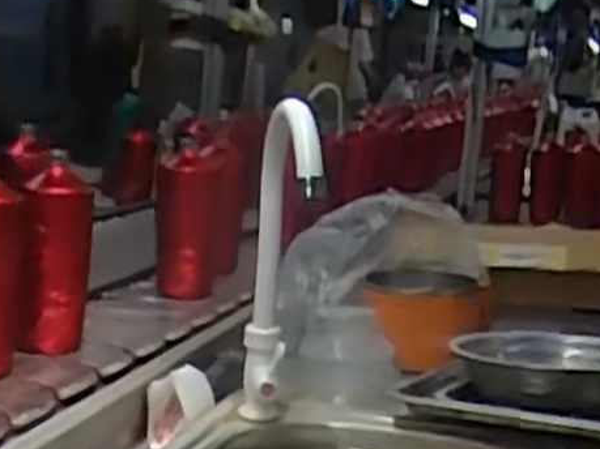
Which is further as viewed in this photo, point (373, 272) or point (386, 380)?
point (373, 272)

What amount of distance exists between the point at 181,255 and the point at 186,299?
61 mm

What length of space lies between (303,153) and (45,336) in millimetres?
433

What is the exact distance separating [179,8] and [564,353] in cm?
129.9

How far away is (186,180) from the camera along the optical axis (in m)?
1.27

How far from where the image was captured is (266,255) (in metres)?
0.92

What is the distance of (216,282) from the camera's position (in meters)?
1.50

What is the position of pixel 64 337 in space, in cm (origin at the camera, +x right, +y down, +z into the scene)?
(-25.0, 12.0, 107.0)

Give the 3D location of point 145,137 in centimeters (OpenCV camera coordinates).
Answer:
(-29.1, -16.4, 191.1)

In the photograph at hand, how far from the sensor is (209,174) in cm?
130.6

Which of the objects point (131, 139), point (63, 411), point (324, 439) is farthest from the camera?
point (131, 139)

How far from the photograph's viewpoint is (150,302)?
4.249 feet

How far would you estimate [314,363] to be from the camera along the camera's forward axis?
1.03 m

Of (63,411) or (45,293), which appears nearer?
(63,411)

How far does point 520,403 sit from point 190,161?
0.54m

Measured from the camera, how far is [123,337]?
3.858 ft

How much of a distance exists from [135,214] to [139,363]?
0.94 metres

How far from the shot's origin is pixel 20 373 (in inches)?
39.21

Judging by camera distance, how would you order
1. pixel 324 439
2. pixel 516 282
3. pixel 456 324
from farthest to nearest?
pixel 516 282 > pixel 456 324 > pixel 324 439

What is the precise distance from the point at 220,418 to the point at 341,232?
0.31m

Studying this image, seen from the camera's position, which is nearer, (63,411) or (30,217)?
(63,411)

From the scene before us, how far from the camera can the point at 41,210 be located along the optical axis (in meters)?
1.00

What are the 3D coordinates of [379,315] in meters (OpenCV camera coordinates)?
(0.085, 0.097, 1.080)
